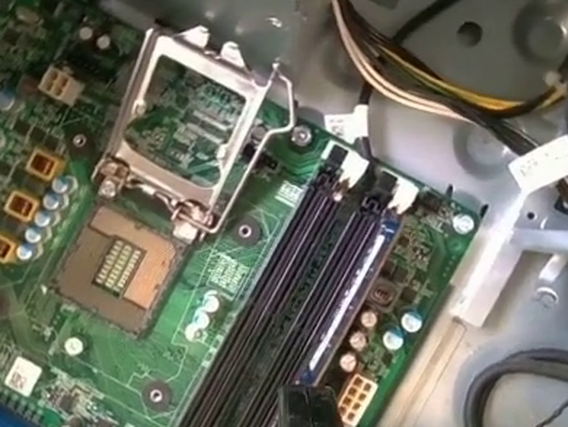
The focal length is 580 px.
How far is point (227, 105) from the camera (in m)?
0.226
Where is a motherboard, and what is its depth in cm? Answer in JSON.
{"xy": [83, 277], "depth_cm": 22.6}
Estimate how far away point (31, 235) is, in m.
0.220
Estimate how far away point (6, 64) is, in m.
0.226
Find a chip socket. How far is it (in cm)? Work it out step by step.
Position in the image: (118, 267)
Edge pixels: (74, 245), (164, 293)
Apparent size = √((164 - 74)² + (293 - 245)²) = 102 px
Actual size ≈ 4.0 cm
Depth = focal length · actual size / apparent size = 580 · 4.0 / 102 = 22.7 cm
